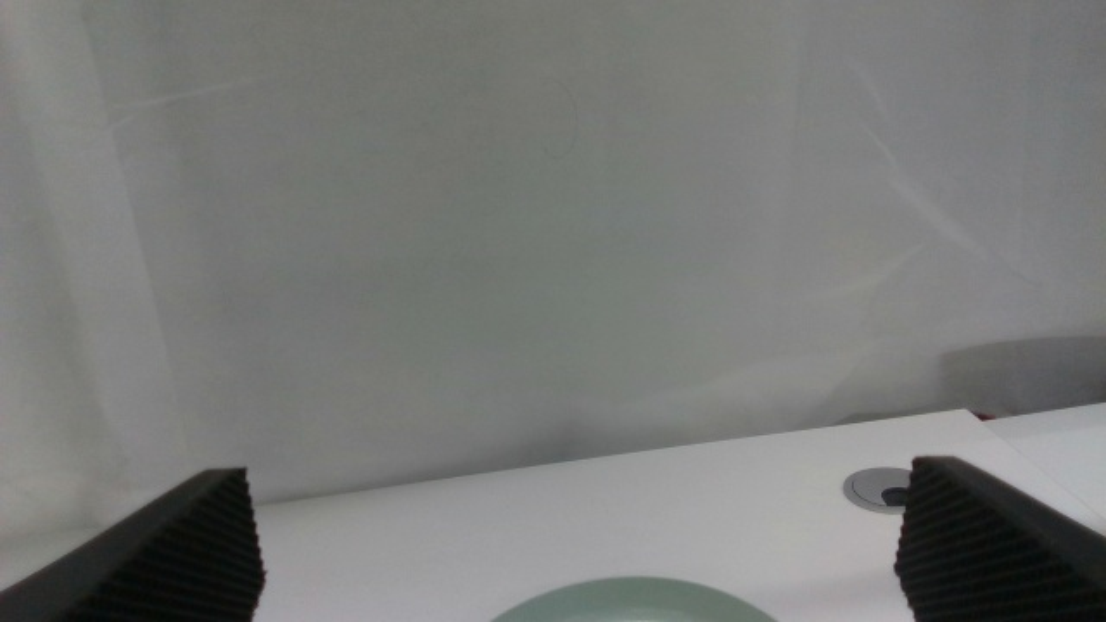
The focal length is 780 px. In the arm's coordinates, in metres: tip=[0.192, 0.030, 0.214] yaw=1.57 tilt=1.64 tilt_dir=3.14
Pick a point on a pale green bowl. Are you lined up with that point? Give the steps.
Pale green bowl: pixel (631, 598)
Spot straight below the gripper: below the image
Gap right in the image: about 0.019 m
Gap up in the image: about 0.258 m
Image right, in the arm's axes = (cos(yaw), sin(yaw)) = (cos(1.57), sin(1.57)) = (0.001, 1.000)
Image up, in the arm's axes = (-sin(yaw), cos(yaw)) = (-1.000, 0.001)
Move = gap right * image right + gap up * image up = 0.019 * (0.001, 1.000) + 0.258 * (-1.000, 0.001) = (-0.258, 0.019) m
Target = tip + move = (0.192, 0.030) + (-0.258, 0.019) = (-0.066, 0.049) m
Distance to move = sqrt((-0.258)^2 + 0.019^2) = 0.259 m
Lined up (within 0.02 m)? 0.259 >= 0.02, so no
